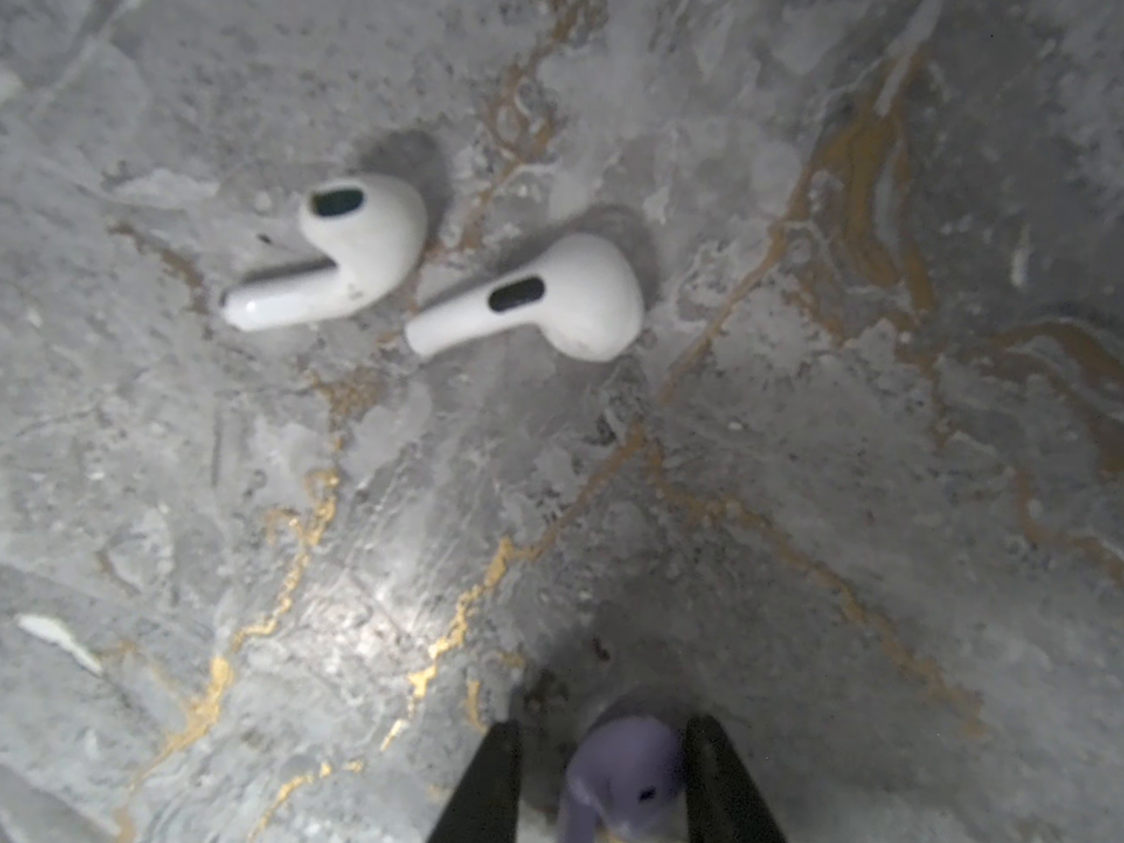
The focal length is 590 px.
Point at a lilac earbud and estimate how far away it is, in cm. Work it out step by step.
Pixel: (626, 783)
Edge pixels: (565, 777), (646, 833)
Size in pixels = √((646 - 565)² + (833 - 777)²) = 98 px
Real size ≈ 1.5 cm
Distance = focal length × real size / size in pixels = 590 × 1.5 / 98 = 9.0 cm
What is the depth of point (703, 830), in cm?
8.4
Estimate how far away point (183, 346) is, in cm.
8.9
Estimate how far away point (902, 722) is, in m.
0.096
